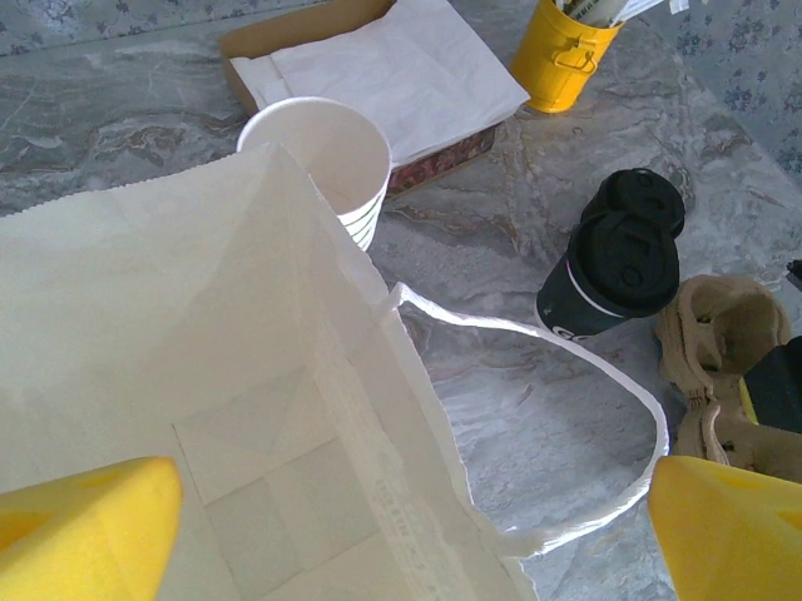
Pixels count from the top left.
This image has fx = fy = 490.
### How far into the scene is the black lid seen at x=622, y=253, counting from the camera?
364 mm.

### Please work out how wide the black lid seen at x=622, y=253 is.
81 mm.

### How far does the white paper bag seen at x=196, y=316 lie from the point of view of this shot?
241 mm.

